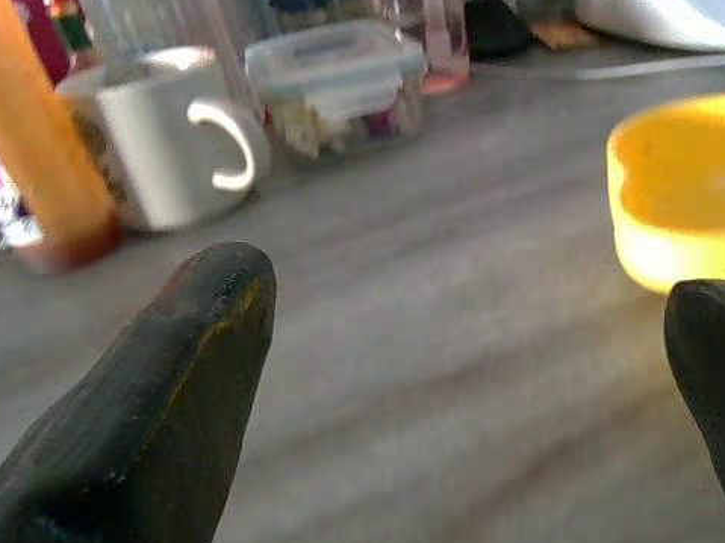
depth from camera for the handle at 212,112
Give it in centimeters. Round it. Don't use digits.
Thirty-one centimetres
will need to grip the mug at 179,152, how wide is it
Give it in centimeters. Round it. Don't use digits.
Eight centimetres
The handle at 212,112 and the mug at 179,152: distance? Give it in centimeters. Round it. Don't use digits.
Three centimetres
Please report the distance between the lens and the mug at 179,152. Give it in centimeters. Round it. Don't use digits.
Thirty-two centimetres
